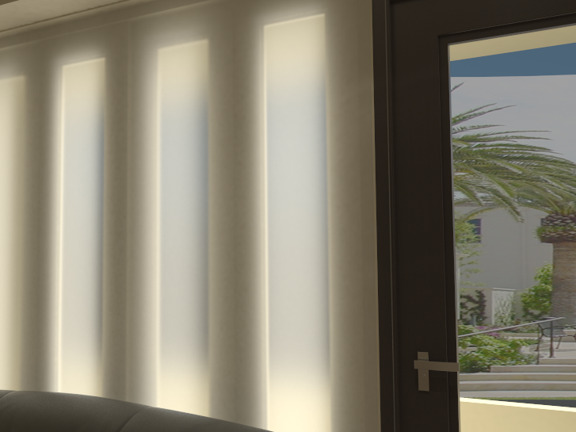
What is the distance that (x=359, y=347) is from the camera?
2.49 m

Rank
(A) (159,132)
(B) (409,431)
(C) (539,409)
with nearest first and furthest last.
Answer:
(C) (539,409) < (B) (409,431) < (A) (159,132)

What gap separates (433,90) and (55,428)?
6.13 feet

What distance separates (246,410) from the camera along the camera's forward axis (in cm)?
270

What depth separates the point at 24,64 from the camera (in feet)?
11.1

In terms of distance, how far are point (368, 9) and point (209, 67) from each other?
0.70 meters

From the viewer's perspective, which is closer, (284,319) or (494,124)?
(494,124)

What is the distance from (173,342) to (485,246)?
1.30m

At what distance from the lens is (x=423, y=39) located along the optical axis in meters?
2.48

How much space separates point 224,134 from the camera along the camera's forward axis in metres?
2.81

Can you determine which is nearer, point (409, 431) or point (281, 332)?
point (409, 431)

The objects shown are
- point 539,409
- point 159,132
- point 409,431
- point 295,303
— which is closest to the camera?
point 539,409

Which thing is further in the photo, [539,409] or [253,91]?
[253,91]

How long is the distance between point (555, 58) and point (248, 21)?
45.8 inches

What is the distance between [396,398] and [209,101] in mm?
1362

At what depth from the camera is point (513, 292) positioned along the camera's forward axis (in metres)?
2.33

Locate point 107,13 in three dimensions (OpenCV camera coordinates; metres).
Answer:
(-0.82, -0.91, 3.15)

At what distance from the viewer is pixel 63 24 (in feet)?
10.7

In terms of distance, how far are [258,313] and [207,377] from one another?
13.8 inches

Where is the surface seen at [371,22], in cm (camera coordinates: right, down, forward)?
(30, -70, 255)

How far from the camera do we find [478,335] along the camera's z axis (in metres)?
2.37

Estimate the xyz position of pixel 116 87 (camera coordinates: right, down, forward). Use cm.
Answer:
(-76, -57, 309)

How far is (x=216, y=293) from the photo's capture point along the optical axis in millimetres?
2787
